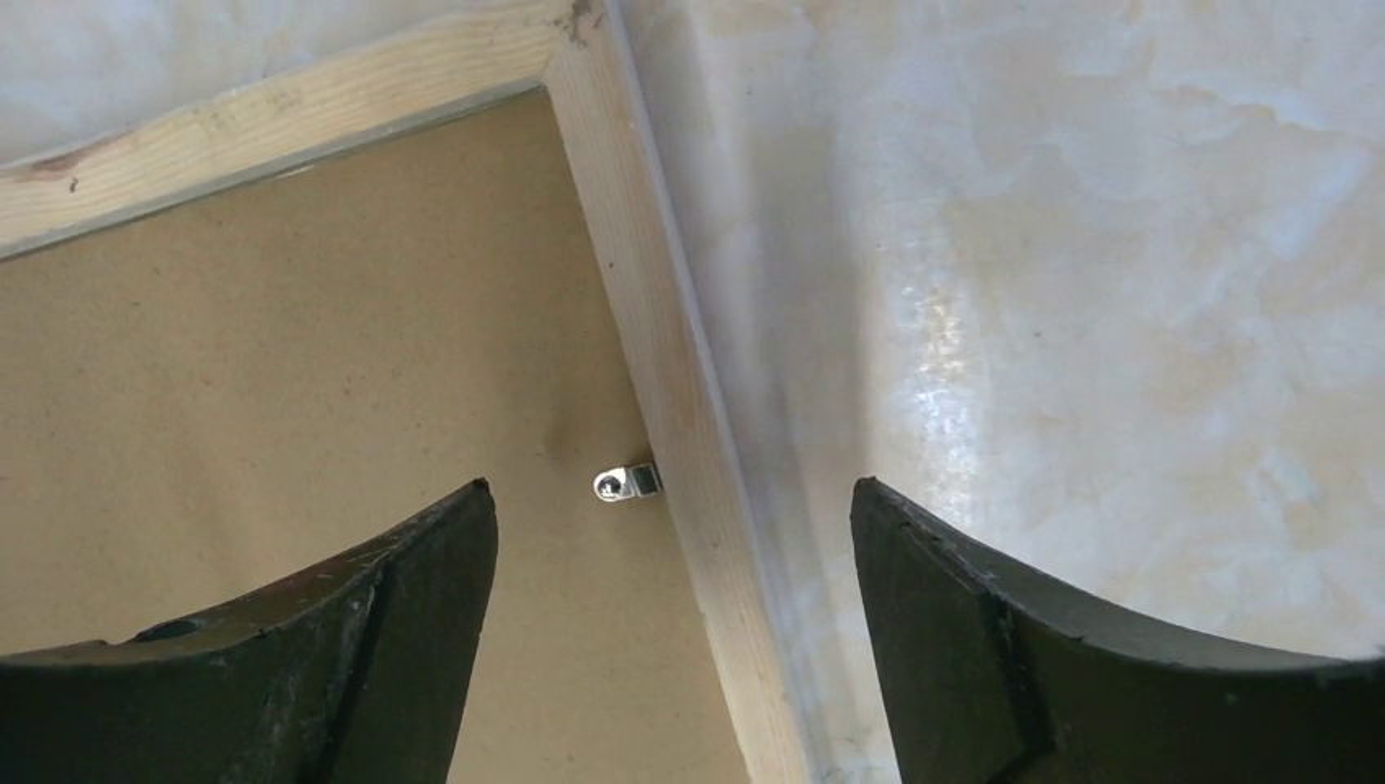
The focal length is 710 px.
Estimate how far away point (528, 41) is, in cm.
13.5
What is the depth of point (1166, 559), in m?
0.170
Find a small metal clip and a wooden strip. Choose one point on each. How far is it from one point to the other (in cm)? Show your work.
Small metal clip: pixel (627, 482), depth ≈ 16.7 cm
Wooden strip: pixel (588, 77), depth ≈ 13.5 cm
Difference in the image plane ≈ 8.2 cm
Depth difference = 16.7 - 13.5 = 3.2 cm
Distance = sqrt(difference in the image plane^2 + depth difference^2) = sqrt(8.2^2 + 3.2^2) = 8.8 cm
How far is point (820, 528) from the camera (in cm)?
17.6
